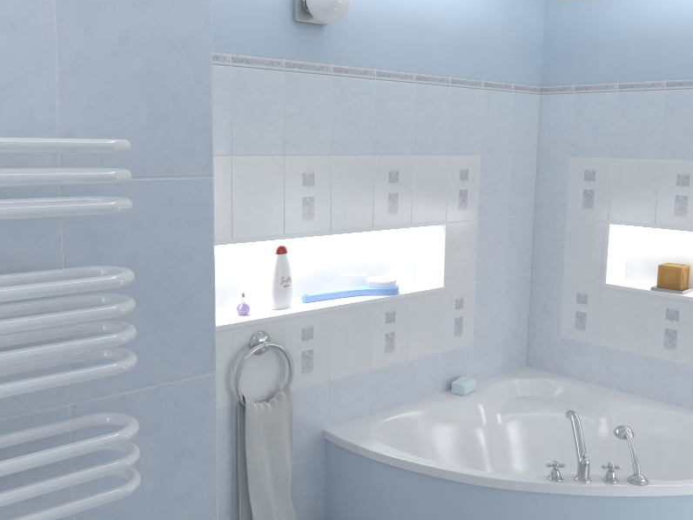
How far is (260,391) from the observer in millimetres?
3210

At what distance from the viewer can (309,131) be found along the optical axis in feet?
10.5

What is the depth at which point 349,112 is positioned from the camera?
3.35m

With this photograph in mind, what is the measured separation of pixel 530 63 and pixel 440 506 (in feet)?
7.87

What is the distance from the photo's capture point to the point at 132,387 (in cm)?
122

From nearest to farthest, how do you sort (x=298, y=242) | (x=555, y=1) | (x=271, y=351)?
1. (x=271, y=351)
2. (x=298, y=242)
3. (x=555, y=1)

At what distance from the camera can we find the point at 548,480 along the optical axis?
2.96m

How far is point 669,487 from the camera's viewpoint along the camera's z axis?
2923 millimetres

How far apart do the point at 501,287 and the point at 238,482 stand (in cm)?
184

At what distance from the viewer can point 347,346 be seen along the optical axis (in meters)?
3.51

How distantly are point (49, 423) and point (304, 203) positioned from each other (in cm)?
220

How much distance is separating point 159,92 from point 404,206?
2.51 meters

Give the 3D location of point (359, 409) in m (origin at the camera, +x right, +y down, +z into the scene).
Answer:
(0.06, 0.70, 3.61)

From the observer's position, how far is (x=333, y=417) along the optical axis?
11.5 ft

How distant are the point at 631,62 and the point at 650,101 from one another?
0.23 meters

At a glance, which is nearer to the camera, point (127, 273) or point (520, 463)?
point (127, 273)

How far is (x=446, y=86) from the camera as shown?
374 cm

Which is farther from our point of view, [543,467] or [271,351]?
[543,467]

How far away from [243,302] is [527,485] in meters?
1.34

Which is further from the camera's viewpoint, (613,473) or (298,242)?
(298,242)

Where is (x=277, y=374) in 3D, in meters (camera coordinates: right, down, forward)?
(-0.29, 0.48, 3.26)

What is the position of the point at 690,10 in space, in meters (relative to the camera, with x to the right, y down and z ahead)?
(1.62, -1.18, 3.60)

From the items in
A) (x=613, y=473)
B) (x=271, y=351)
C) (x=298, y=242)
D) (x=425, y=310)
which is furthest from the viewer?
(x=425, y=310)
